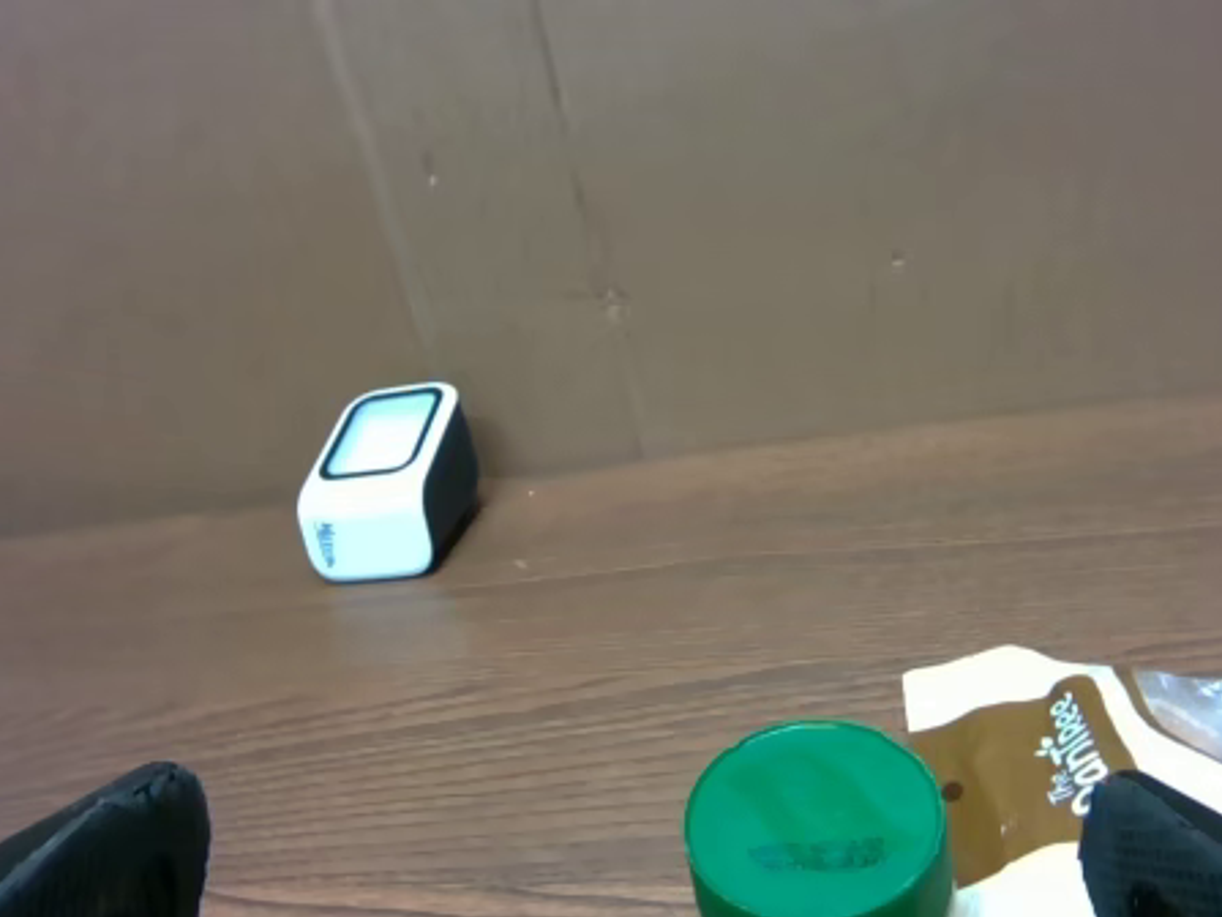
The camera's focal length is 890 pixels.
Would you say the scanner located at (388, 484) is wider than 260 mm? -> No
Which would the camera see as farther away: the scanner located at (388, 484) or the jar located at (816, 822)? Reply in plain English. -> The scanner is further away.
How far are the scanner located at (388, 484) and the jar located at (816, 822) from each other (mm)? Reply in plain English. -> Approximately 397 mm.
